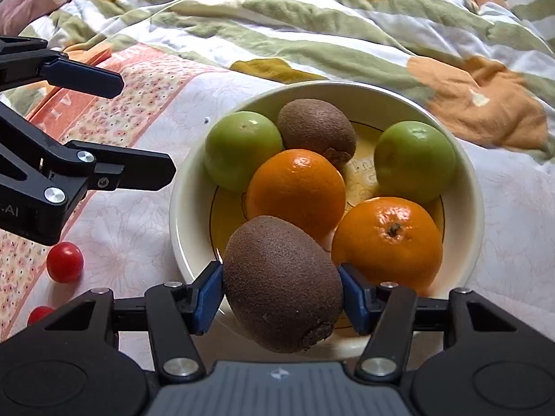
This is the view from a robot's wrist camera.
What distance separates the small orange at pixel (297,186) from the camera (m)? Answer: around 0.184 metres
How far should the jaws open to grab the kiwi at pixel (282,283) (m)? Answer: around 0.043 metres
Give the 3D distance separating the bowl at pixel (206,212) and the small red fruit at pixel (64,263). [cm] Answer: around 12.3 centimetres
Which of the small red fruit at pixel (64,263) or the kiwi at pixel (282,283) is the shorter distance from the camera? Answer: the kiwi
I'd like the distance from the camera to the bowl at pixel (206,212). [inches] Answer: around 9.2 inches
